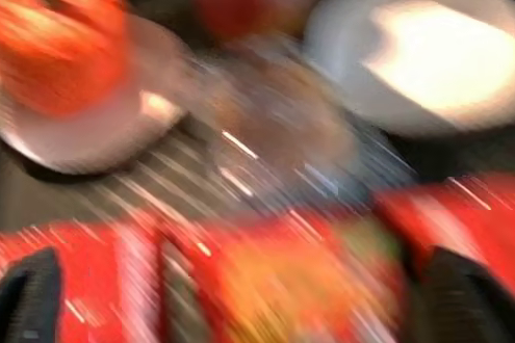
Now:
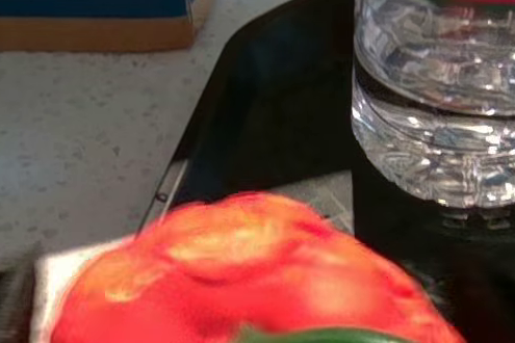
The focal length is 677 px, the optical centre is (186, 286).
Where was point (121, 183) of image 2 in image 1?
out of view
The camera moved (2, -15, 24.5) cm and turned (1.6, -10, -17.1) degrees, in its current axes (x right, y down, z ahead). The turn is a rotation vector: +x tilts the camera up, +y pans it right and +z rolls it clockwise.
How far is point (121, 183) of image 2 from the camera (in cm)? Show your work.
Same point in image 1: out of view, so can't triangulate
Estimated depth ~ 22.0 cm
